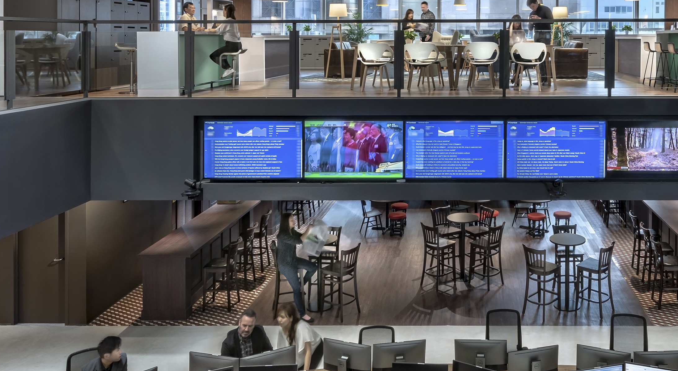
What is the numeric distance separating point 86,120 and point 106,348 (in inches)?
118

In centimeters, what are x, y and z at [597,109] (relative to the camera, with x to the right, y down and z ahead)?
(294, -86, 831)

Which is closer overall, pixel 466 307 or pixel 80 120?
pixel 80 120

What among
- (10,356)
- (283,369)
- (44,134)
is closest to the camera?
(283,369)

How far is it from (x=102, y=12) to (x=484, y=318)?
851 centimetres

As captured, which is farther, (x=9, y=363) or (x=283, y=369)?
(x=9, y=363)

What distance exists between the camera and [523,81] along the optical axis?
8.71 m

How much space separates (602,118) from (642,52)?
1500 millimetres

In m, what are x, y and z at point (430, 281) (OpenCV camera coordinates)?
(1.57, 1.60, 12.76)

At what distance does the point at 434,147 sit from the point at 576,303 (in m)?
4.33

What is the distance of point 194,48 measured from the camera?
9125 mm

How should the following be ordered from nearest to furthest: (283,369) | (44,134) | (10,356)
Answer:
(283,369) < (44,134) < (10,356)

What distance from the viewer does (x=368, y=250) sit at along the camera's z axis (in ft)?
49.0

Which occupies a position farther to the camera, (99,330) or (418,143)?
(99,330)

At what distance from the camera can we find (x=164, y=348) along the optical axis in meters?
10.1

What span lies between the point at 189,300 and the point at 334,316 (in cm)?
213

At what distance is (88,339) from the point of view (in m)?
10.4

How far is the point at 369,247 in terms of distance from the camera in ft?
49.9

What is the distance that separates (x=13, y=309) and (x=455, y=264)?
6.69 m

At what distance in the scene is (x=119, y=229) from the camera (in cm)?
1262

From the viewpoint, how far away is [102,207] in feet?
39.0

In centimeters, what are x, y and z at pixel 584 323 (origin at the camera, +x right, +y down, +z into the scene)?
(348, 195, 1048)

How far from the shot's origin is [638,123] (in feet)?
27.1
